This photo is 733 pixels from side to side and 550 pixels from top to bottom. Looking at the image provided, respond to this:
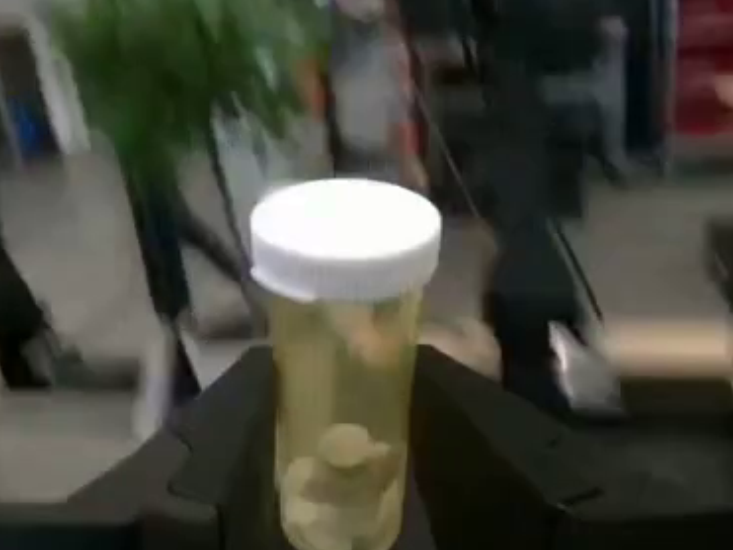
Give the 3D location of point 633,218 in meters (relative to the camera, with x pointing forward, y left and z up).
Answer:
(3.848, -1.490, 0.323)

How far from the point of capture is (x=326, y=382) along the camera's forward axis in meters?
0.092

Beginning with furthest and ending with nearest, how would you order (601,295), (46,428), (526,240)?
(601,295)
(46,428)
(526,240)

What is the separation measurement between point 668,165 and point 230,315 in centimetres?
416.9

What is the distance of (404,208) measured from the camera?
0.093 metres

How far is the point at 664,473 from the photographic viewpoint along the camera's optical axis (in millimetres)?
579

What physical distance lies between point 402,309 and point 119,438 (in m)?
0.711

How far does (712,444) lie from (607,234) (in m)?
3.223

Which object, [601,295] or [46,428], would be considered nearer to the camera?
[46,428]

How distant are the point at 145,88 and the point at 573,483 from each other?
436mm

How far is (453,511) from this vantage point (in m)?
0.085

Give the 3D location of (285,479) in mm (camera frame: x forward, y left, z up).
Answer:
(104, 13, -33)

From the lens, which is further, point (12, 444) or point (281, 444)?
point (12, 444)

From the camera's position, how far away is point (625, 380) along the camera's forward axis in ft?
2.260

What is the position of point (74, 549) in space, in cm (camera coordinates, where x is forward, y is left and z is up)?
(3.3, 1.6, -1.5)

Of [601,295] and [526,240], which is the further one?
[601,295]

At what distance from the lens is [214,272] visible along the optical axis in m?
0.635

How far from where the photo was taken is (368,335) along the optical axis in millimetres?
89

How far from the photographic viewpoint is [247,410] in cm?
7.7

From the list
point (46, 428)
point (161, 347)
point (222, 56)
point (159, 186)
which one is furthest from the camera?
point (46, 428)

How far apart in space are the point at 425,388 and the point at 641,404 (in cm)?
61.5

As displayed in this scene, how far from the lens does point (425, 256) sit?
8.8 cm

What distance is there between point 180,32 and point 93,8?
2.46 inches
